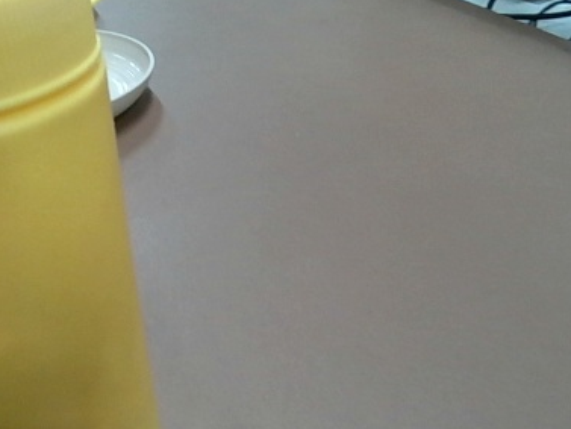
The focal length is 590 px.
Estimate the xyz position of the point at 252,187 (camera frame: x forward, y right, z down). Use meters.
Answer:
(0.341, -0.020, -0.016)

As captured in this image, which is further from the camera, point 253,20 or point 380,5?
point 380,5

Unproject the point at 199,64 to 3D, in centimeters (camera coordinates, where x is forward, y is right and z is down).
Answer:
(50.0, -7.4, -12.8)

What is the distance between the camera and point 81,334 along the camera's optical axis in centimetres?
12.8

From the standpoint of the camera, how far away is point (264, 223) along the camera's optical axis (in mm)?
311

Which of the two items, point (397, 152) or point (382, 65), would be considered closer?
point (397, 152)

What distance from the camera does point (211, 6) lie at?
64.0 cm

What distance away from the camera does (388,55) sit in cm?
52.2

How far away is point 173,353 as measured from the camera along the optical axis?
0.767 ft

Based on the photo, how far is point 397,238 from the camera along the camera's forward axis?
11.96 inches

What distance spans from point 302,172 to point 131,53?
0.731 feet

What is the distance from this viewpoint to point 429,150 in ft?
1.26

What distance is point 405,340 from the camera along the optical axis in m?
0.25

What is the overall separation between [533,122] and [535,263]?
160mm

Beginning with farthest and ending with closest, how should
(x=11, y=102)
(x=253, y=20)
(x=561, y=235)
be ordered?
1. (x=253, y=20)
2. (x=561, y=235)
3. (x=11, y=102)

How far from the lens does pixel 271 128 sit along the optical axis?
0.40m

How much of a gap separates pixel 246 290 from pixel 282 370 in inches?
1.93

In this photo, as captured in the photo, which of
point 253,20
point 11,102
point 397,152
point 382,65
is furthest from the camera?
point 253,20

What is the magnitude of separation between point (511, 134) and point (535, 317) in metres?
0.18

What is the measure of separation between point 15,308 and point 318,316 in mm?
161

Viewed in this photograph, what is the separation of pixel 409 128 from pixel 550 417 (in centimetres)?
22.9

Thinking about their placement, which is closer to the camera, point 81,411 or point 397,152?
point 81,411

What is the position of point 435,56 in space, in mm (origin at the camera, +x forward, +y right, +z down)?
(519, 125, -133)
